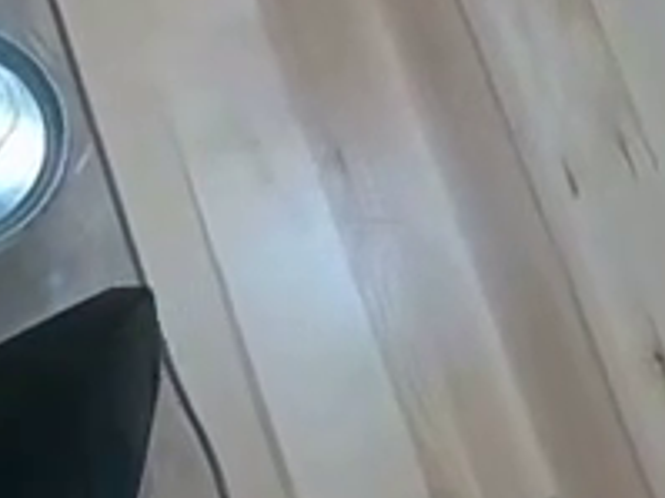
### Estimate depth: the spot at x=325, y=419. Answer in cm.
38.0 centimetres

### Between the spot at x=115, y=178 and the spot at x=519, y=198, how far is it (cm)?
14.7 centimetres

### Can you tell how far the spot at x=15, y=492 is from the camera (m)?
0.079 metres

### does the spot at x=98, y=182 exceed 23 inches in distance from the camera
nope

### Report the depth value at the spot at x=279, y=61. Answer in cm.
39.6 centimetres

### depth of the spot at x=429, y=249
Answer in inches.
15.6 inches

